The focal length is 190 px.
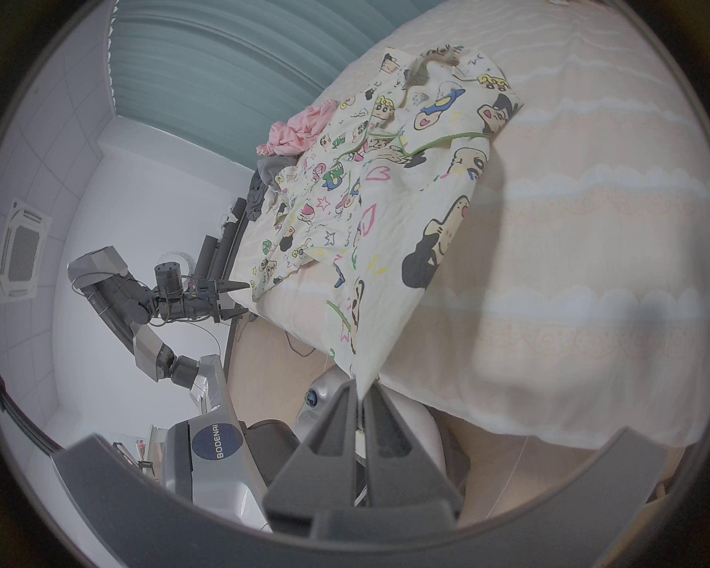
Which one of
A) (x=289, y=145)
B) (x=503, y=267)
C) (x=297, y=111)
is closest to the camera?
(x=503, y=267)

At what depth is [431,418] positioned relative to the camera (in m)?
0.287

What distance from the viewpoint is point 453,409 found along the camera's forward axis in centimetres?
10.8

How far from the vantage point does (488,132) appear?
0.333 feet

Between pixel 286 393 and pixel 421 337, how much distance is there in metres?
1.228

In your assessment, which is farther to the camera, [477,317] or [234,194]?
[234,194]

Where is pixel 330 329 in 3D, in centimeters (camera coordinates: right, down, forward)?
(-2.6, 4.6, 19.5)

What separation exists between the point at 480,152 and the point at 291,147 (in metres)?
0.638

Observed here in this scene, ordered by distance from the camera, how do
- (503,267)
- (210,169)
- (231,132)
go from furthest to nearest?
(210,169)
(231,132)
(503,267)

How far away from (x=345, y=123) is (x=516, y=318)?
43.2 cm

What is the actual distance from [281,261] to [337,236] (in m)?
0.180

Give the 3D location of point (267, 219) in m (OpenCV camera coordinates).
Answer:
(-0.314, -0.235, 0.638)

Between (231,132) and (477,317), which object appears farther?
(231,132)

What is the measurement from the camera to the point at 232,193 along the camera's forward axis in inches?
85.85

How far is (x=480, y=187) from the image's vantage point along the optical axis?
0.116 metres

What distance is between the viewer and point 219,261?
6.928 feet

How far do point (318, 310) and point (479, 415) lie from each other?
0.195 meters

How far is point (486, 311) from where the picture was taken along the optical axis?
0.101 m

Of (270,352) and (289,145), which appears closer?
(289,145)

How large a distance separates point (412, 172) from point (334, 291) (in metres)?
0.137

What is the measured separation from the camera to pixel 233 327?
8.093 ft

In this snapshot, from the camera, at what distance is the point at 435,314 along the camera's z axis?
0.125 m

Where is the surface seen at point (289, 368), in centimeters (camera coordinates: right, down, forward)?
(-40.8, 52.4, 110.4)
